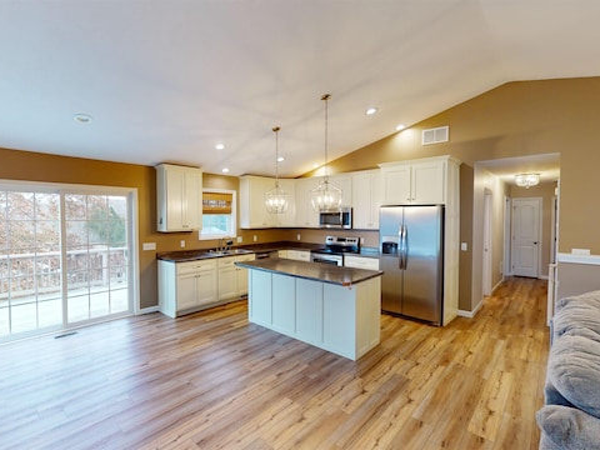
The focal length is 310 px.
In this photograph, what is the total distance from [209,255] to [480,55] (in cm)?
459

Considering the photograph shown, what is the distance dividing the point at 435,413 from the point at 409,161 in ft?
11.0

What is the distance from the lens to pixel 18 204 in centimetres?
378

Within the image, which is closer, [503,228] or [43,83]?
[43,83]

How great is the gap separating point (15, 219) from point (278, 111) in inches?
141

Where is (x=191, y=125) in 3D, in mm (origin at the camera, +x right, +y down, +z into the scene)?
(-1369, -1245, 3863)

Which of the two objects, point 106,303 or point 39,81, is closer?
point 39,81

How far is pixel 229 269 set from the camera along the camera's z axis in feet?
17.9

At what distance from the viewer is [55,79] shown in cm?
253

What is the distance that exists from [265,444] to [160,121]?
11.2 feet

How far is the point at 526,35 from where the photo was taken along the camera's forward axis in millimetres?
3210

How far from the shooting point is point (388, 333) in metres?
4.27

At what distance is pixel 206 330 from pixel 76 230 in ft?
7.61

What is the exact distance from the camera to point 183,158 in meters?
4.84

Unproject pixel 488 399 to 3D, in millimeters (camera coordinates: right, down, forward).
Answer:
(1608, 1504, 2807)

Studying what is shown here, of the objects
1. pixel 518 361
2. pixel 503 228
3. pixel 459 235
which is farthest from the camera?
pixel 503 228

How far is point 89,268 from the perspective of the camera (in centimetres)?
439

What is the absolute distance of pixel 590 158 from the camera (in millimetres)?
4130

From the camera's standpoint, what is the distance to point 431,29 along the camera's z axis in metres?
2.96

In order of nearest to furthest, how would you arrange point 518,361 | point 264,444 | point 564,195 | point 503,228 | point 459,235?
1. point 264,444
2. point 518,361
3. point 564,195
4. point 459,235
5. point 503,228

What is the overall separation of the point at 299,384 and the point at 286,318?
1.17 m

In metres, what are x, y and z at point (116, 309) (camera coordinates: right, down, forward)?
(-2.85, 1.31, 4.69)

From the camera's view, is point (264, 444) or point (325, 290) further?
point (325, 290)
